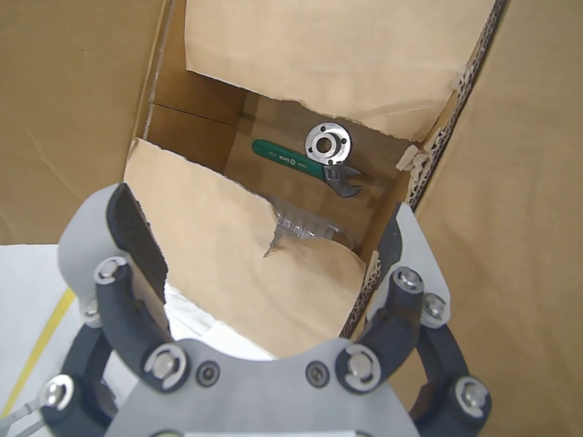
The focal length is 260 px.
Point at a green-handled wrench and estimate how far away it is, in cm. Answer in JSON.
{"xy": [334, 174], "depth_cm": 31.2}
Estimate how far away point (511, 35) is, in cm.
12.2
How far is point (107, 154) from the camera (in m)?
0.247
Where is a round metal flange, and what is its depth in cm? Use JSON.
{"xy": [329, 145], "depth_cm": 32.0}
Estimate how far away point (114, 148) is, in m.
0.249
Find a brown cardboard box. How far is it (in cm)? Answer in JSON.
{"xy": [368, 28], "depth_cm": 16.1}
